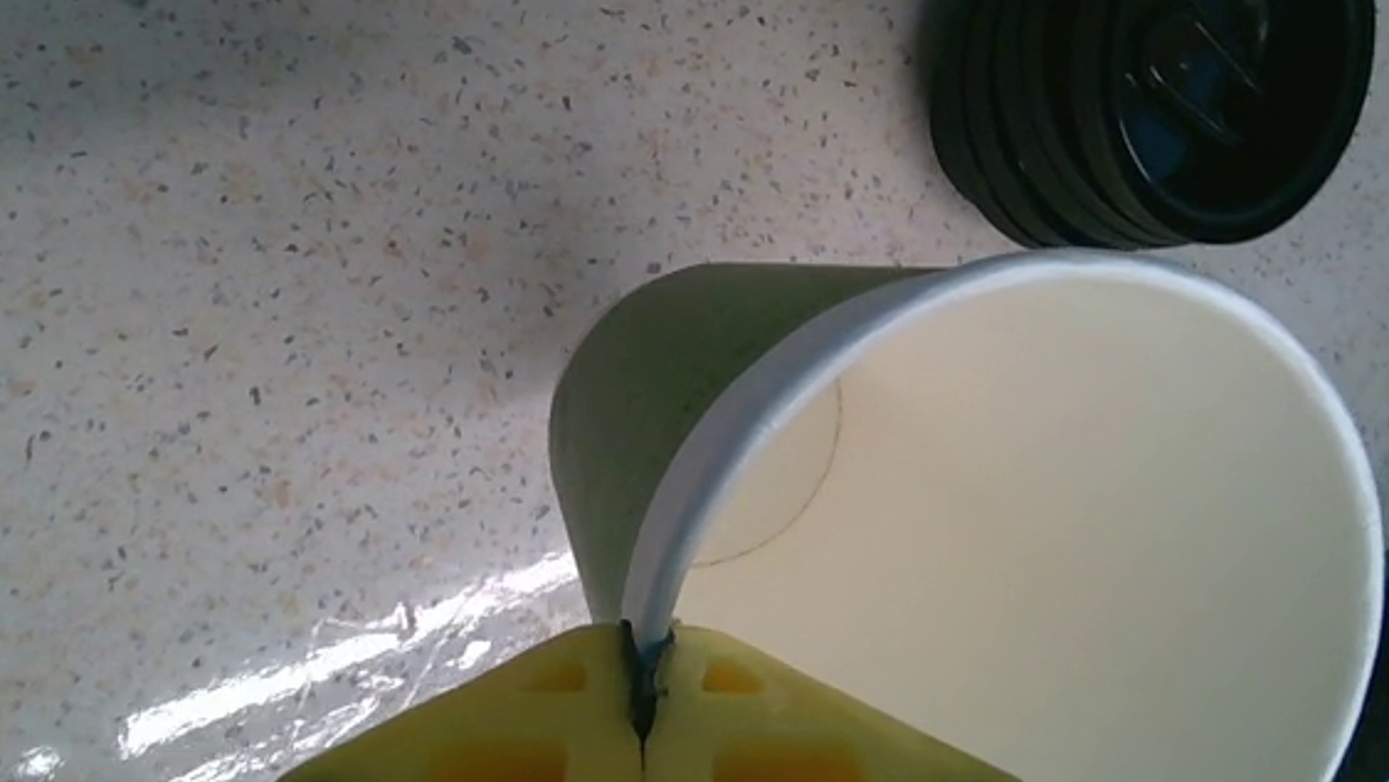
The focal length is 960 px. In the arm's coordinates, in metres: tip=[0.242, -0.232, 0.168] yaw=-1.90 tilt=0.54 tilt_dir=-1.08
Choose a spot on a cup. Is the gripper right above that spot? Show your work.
Cup: pixel (1044, 504)
Spot straight below the gripper: (409, 420)
Gap right in the image ≈ 0.076 m
Gap up in the image ≈ 0.004 m
Image right, in the arm's axes = (cos(yaw), sin(yaw)) = (cos(-1.90), sin(-1.90)) = (-0.323, -0.946)
Image up, in the arm's axes = (-sin(yaw), cos(yaw)) = (0.946, -0.323)
Move = gap right × image right + gap up × image up = 0.076 × (-0.323, -0.946) + 0.004 × (0.946, -0.323) = (-0.021, -0.073) m
Goal = tip + move = (0.242, -0.232) + (-0.021, -0.073) = (0.221, -0.305) m
Length of the move = √((-0.021)² + (-0.073)²) = 0.076 m
Lined up (within 0.02 m)? 0.076 ≥ 0.02, so no
